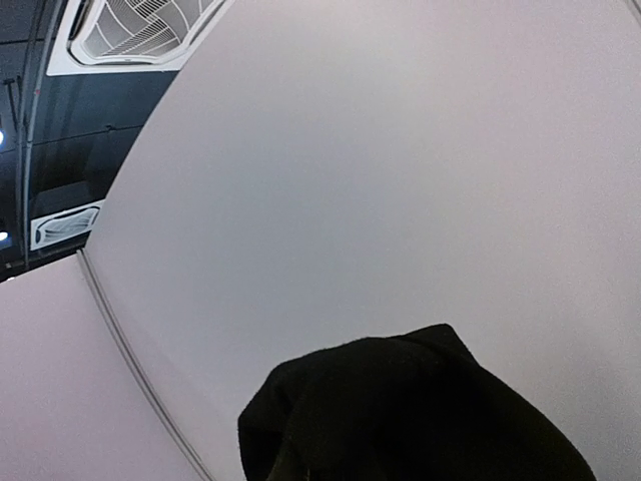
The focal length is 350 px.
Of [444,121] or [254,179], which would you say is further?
[254,179]

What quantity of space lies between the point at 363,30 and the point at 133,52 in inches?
80.50

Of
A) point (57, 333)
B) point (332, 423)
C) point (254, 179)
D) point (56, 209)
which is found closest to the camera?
point (332, 423)

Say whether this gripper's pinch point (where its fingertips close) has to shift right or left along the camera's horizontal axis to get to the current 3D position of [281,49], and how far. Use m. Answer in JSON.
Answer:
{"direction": "left", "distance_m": 0.033}

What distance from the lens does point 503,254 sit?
0.259 metres

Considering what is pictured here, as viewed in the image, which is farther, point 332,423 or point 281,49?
point 281,49

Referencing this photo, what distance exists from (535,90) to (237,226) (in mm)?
363

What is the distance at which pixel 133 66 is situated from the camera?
71.67 inches

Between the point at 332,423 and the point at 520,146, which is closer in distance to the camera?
the point at 332,423

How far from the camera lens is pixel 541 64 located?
19.7cm

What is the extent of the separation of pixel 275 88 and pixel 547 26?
0.876ft

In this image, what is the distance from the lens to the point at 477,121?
0.242m

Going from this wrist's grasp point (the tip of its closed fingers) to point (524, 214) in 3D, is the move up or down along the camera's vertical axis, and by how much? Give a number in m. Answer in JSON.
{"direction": "up", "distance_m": 0.070}

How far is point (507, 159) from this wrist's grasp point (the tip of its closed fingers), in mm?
237

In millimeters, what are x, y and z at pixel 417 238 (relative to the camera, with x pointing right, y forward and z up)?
(94, 302, -1)

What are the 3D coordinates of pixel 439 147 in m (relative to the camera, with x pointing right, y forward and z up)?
(0.105, 0.266, 0.075)

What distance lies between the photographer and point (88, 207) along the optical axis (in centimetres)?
323.8

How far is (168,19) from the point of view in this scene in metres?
1.583

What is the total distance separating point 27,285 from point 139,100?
8.185 ft

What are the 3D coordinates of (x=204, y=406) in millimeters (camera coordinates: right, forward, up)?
(-240, 683, -374)

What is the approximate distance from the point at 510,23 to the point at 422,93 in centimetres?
9.7

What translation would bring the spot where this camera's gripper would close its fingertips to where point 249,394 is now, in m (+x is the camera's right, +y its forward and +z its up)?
(-0.109, 0.454, -0.216)

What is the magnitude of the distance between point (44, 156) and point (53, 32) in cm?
170.2

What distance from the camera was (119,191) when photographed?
622 millimetres

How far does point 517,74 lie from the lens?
0.692ft

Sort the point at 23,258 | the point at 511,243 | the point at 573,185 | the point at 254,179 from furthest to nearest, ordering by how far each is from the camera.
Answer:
1. the point at 23,258
2. the point at 254,179
3. the point at 511,243
4. the point at 573,185

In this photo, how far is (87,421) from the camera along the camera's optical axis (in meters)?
0.717
